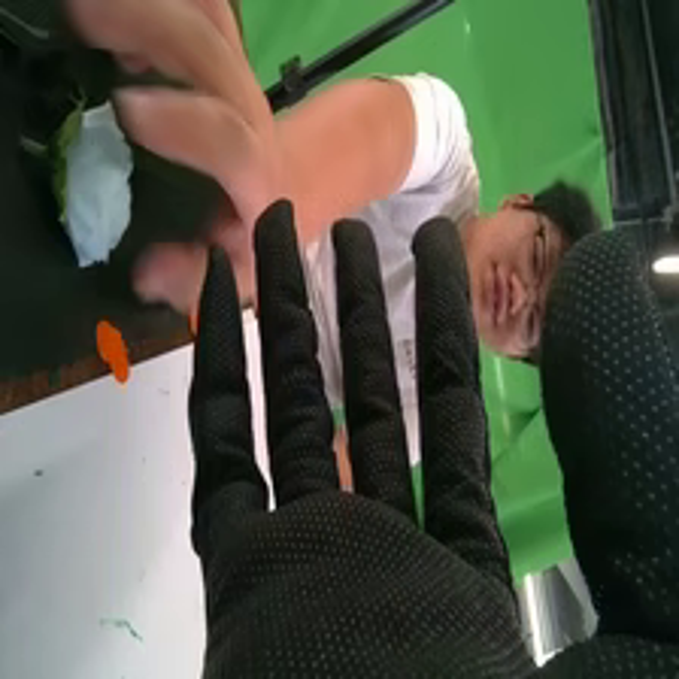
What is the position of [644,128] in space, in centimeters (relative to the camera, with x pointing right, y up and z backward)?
(170.9, 66.5, -192.8)

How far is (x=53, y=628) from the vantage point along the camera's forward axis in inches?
5.17

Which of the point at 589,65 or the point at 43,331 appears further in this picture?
the point at 589,65

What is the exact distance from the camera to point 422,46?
1254 millimetres

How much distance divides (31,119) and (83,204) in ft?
0.106

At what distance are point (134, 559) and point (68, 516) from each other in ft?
0.123

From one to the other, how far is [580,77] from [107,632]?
1505 mm

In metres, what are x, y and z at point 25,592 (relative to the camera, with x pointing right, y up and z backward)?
(-0.116, -0.053, -0.125)

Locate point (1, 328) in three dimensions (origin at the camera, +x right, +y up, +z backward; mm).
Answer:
(-130, 2, -130)

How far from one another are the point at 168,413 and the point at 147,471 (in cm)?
2.9

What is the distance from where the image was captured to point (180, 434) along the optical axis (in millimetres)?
222

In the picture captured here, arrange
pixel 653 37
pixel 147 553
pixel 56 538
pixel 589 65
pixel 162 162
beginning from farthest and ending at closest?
pixel 653 37
pixel 589 65
pixel 162 162
pixel 147 553
pixel 56 538

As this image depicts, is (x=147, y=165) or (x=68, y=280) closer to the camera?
(x=68, y=280)

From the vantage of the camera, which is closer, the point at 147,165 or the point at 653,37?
the point at 147,165

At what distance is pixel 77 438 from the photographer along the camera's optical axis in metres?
0.152

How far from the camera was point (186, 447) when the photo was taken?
22.6 centimetres

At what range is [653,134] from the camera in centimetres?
190.0

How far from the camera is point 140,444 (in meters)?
0.188

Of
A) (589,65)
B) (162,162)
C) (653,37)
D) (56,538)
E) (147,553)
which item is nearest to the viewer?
(56,538)

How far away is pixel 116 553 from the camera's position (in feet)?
0.535

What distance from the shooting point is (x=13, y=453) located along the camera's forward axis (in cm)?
12.7

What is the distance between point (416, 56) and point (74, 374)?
1.313m

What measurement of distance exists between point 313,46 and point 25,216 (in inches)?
48.50
